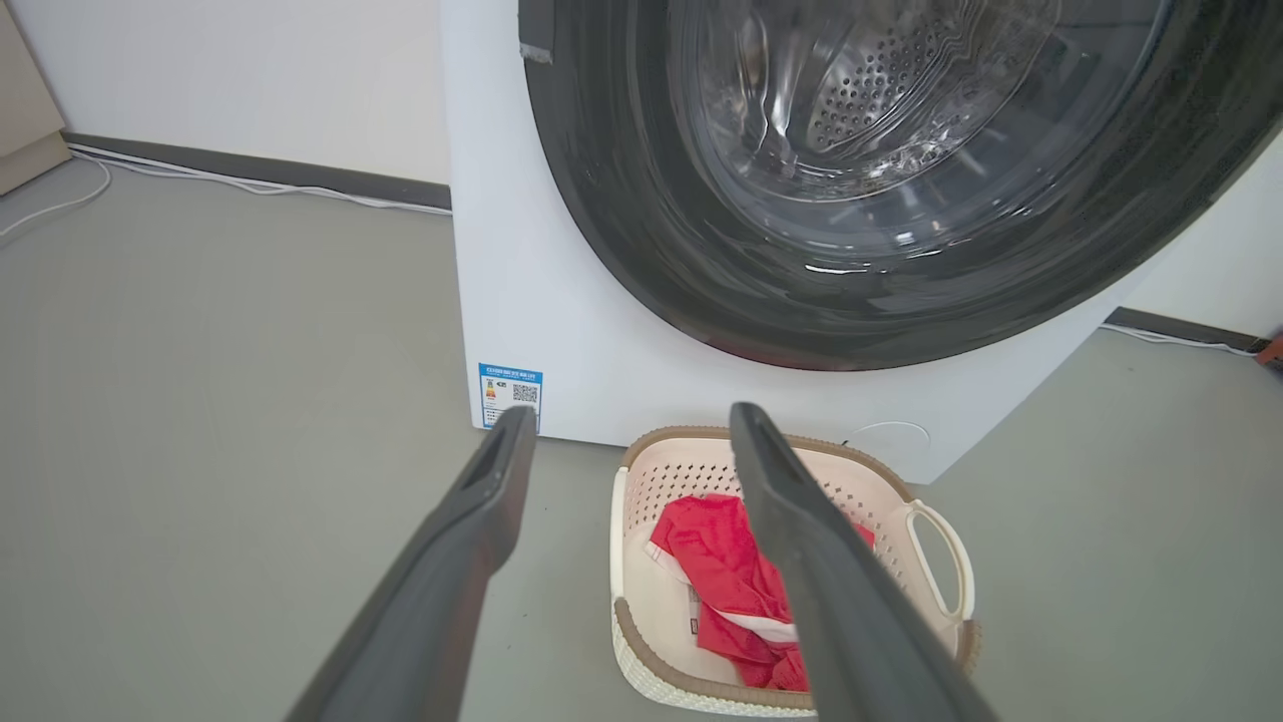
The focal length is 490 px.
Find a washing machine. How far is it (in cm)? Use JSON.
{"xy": [817, 207], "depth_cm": 43.4}
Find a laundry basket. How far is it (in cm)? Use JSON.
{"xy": [679, 462], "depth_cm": 54.0}
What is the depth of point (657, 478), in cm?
54.7
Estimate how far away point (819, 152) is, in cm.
41.6
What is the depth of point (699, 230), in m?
0.42
